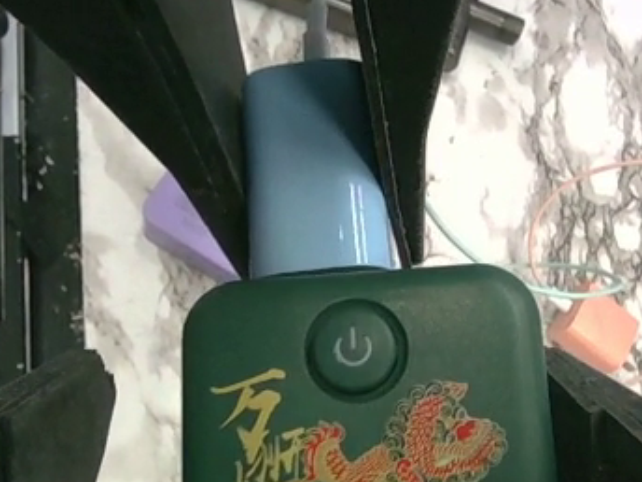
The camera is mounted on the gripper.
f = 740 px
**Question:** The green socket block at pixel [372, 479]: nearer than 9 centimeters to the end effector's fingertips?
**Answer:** yes

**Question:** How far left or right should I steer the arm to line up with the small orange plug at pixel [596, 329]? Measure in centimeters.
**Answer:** right: 16.5

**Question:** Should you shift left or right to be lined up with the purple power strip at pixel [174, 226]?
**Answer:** left

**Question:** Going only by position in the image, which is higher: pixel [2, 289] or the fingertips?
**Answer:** pixel [2, 289]

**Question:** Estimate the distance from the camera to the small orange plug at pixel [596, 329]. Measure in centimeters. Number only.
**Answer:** 45.4

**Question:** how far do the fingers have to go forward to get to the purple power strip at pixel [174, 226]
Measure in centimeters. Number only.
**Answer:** 19.6

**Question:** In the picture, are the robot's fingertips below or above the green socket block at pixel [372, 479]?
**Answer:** above

